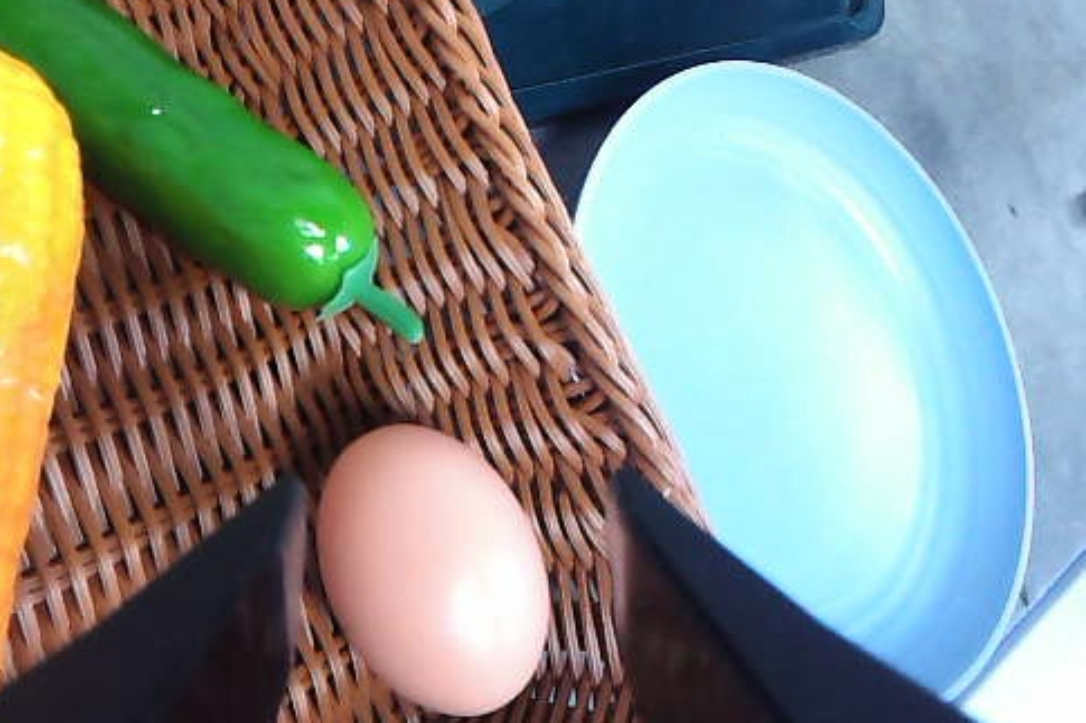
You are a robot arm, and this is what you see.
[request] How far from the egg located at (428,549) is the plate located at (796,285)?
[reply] Approximately 201 mm
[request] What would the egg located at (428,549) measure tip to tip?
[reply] Approximately 60 mm
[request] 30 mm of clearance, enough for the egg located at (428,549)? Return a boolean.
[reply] False
